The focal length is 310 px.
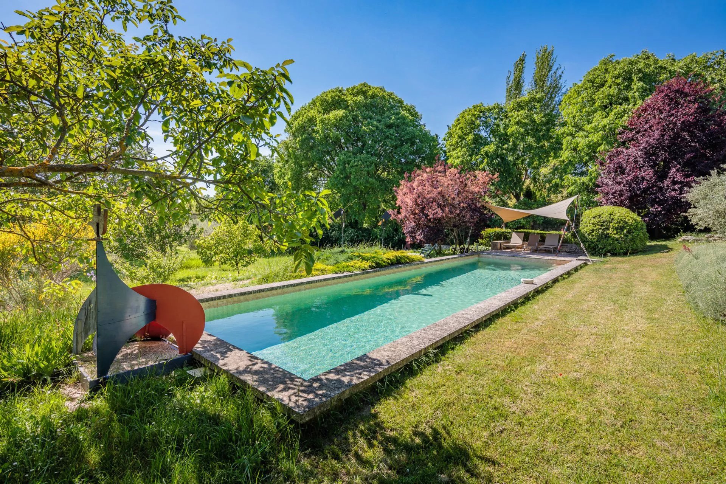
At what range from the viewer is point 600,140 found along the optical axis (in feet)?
54.3

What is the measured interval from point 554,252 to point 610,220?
3.22 metres

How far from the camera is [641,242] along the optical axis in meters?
12.3

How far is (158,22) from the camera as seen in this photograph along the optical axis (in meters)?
2.71

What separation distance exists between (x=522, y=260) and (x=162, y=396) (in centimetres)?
1438

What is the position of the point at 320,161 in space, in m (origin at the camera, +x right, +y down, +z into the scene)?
(-2.71, -5.09, 19.48)

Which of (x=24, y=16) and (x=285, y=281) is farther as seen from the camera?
(x=285, y=281)

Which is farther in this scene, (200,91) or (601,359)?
(601,359)

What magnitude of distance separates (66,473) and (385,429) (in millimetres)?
2001

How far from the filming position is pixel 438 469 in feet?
6.51

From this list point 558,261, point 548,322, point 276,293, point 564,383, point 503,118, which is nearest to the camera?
point 564,383

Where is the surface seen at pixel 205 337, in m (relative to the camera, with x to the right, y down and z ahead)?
(-1.99, 1.21, 3.91)

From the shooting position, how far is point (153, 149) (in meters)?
3.65

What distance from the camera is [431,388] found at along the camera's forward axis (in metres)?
2.93

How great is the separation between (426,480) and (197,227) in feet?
47.5

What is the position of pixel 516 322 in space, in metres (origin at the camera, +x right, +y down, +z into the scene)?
(2.42, 1.28, 4.88)

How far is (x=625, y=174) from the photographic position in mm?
14555

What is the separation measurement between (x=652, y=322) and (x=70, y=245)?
8255 millimetres

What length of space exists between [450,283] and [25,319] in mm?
9091

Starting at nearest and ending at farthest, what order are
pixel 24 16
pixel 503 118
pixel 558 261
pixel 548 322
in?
pixel 24 16, pixel 548 322, pixel 558 261, pixel 503 118

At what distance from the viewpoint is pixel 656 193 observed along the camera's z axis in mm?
13594

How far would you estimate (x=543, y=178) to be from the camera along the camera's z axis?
65.3 ft
